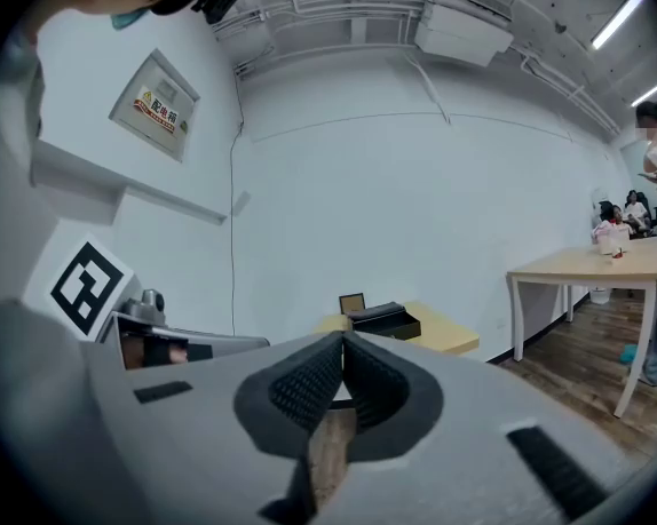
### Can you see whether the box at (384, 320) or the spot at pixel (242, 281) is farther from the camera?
the spot at pixel (242, 281)

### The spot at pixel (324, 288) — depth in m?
~1.079 m

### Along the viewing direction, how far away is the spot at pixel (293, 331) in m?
~1.097 m

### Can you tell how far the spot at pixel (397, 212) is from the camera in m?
~1.025 m

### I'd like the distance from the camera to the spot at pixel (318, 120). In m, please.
~1.098 m

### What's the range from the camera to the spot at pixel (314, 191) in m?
~1.098 m

